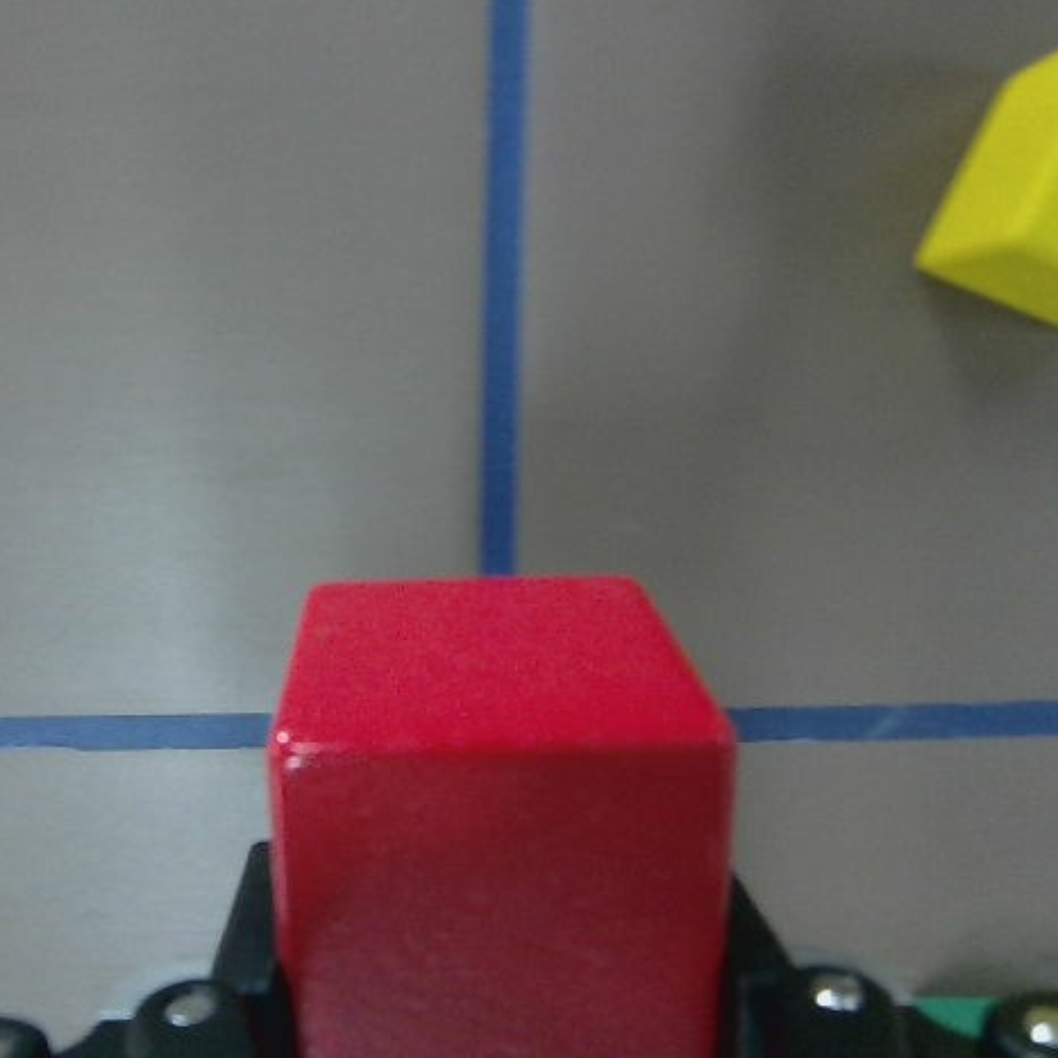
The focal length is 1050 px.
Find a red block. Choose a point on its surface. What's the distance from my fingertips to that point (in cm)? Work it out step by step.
Where the fingertips would meet: pixel (478, 893), depth ≈ 16.0 cm
Red block: pixel (505, 752), depth ≈ 11.6 cm
Forward = object depth − fingertip depth = 11.6 − 16.0 = -4.4 cm
Right of the fingertips ≈ 0.0 cm
Down from the fingertips ≈ -3.2 cm
Straight-line distance = √(forward² + right² + down²) = √((-4.4)² + 0.0² + (-3.2)²) = 5.4 cm
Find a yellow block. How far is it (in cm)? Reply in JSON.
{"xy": [1022, 230], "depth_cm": 22.0}
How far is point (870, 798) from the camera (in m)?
0.295
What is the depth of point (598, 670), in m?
0.130
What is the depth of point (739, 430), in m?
0.281
